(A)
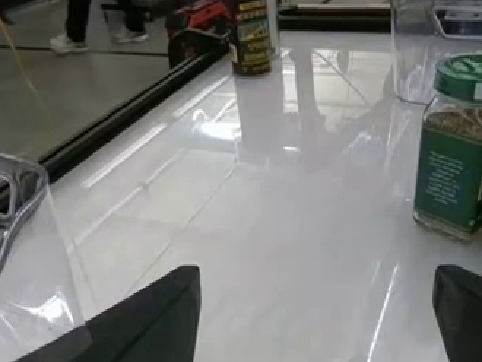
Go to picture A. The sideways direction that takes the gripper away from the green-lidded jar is left.
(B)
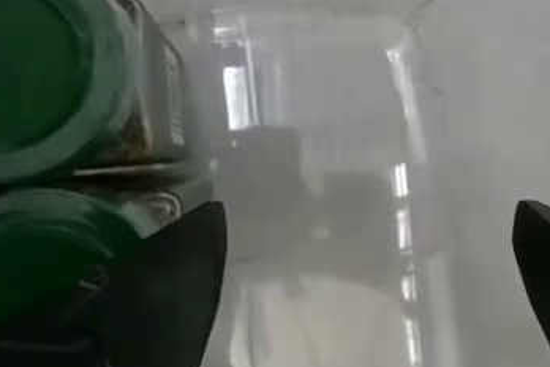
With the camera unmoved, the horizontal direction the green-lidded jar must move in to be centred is right.
